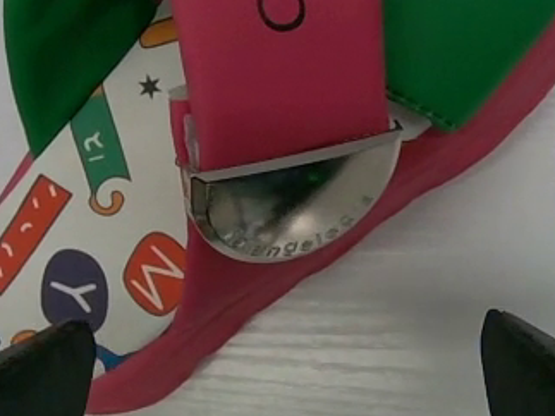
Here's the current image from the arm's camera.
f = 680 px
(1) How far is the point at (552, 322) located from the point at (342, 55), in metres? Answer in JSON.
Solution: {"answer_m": 0.114}
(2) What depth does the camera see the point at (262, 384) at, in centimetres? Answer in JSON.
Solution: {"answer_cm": 23.3}
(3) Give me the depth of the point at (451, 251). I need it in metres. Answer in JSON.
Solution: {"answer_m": 0.210}
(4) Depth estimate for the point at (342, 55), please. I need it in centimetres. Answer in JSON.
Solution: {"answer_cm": 14.1}
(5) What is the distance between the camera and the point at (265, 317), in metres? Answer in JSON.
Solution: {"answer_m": 0.231}
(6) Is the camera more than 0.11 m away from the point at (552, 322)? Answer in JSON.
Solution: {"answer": true}
